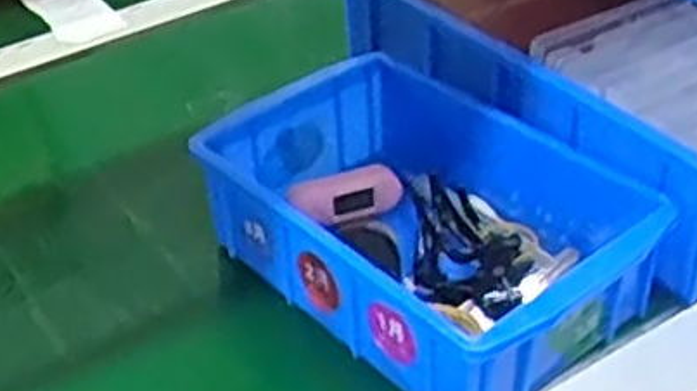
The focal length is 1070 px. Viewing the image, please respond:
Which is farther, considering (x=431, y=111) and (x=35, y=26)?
(x=35, y=26)

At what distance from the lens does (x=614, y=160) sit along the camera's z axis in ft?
1.642

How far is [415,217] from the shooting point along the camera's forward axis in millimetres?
545

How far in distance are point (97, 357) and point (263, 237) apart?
100mm

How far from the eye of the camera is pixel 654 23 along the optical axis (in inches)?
22.62

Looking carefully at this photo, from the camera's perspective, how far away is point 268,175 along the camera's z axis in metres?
0.561

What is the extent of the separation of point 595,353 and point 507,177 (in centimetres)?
9.7

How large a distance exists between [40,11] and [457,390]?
0.478 metres

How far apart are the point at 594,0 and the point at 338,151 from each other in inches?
6.81

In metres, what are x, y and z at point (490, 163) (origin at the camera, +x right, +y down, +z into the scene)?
(0.072, -0.017, 0.558)

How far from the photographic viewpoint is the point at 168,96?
0.686 meters

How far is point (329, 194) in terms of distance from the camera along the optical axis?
56.0cm

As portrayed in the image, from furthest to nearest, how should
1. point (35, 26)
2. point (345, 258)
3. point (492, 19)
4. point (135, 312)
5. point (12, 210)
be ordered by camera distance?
point (35, 26) → point (492, 19) → point (12, 210) → point (135, 312) → point (345, 258)

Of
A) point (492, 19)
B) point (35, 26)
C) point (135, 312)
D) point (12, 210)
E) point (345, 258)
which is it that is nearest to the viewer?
point (345, 258)

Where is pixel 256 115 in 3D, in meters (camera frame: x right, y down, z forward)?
(-0.048, -0.042, 0.550)

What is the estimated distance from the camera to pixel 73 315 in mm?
523

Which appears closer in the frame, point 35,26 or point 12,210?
point 12,210

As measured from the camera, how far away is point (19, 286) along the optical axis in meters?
0.535

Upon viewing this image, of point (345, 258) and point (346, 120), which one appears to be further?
point (346, 120)

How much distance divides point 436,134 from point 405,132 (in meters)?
0.020

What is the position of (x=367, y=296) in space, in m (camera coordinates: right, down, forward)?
(0.008, 0.043, 0.461)

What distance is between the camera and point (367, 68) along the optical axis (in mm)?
580

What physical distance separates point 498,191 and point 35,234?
0.246 m
